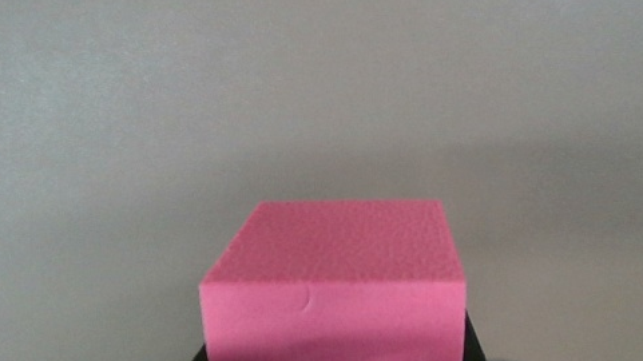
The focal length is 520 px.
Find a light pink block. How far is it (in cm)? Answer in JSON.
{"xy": [332, 300], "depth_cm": 12.0}
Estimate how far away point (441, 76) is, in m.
0.271
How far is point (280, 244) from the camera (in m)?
0.142
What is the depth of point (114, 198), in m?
0.299
